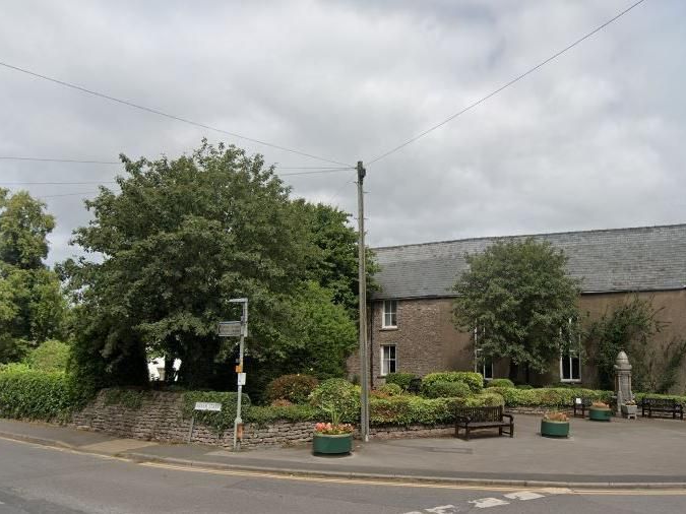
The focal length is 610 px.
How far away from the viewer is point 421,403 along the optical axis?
1895cm

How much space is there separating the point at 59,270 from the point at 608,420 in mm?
21874

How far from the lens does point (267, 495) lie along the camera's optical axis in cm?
1046

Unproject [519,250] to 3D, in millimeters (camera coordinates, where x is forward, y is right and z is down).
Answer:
(31959, 9019, -336)

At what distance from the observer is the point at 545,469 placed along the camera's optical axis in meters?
13.5

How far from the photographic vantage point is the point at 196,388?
1906 cm

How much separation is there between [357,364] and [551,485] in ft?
90.9

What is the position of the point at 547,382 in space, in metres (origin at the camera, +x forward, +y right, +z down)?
(33.57, 10.92, 6.74)

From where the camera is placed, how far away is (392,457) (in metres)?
14.9

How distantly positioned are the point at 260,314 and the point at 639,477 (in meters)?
10.2

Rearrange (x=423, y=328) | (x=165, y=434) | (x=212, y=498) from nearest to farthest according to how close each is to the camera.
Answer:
(x=212, y=498), (x=165, y=434), (x=423, y=328)

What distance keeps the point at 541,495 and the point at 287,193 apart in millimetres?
12218

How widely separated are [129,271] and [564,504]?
1254 centimetres

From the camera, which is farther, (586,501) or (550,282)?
(550,282)

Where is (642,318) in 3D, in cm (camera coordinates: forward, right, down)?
(3175, 1503, 309)

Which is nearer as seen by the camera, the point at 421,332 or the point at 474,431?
the point at 474,431

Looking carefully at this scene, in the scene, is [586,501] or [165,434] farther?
[165,434]

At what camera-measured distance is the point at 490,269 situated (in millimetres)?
31696

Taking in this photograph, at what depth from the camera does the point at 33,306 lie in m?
30.8

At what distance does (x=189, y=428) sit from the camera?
54.3 ft

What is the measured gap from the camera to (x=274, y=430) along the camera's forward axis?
16280 mm

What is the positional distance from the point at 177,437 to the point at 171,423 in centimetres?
49

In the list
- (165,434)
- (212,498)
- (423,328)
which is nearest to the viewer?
(212,498)
